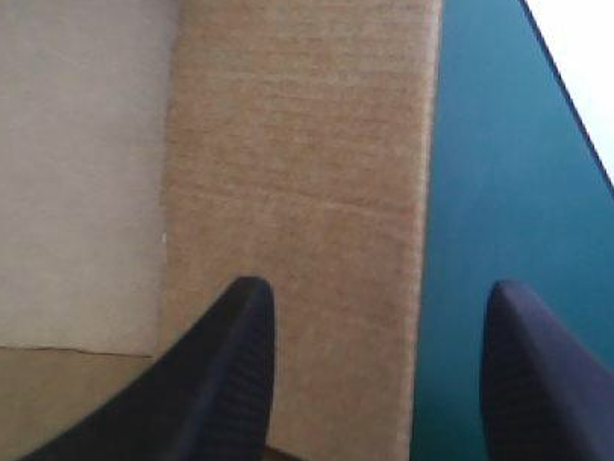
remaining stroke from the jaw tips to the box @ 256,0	13.5cm
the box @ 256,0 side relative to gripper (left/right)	Left
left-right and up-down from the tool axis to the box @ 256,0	Left: 3.8cm; up: 2.9cm
